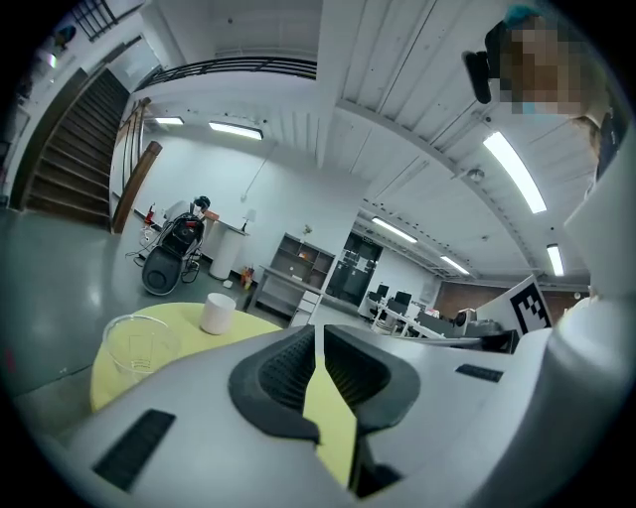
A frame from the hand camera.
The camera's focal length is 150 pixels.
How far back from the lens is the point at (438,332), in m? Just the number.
1.835
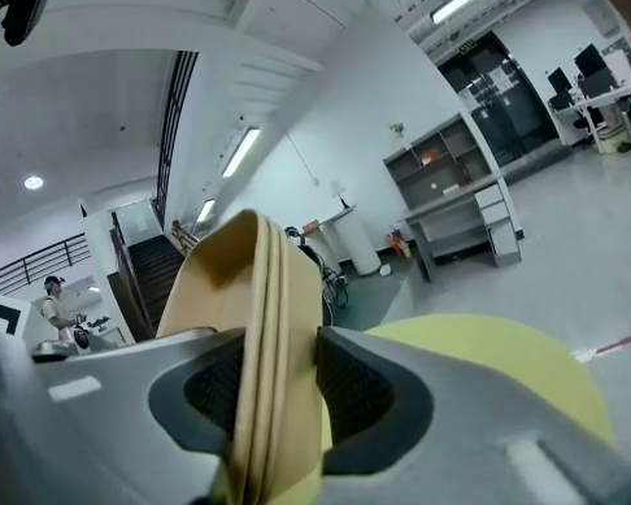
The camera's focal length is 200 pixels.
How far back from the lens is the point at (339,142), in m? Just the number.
2.098
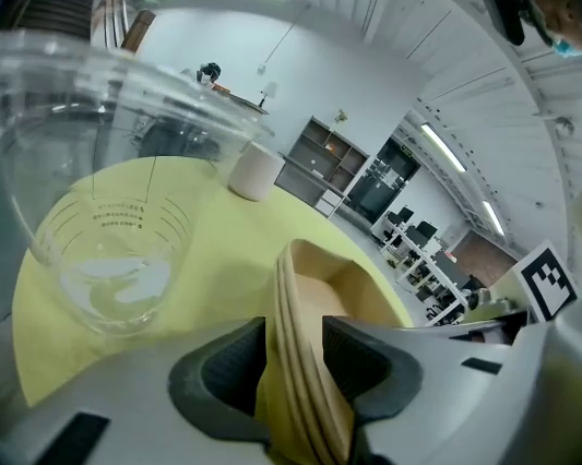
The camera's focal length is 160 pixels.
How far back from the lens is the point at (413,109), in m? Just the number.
2.028
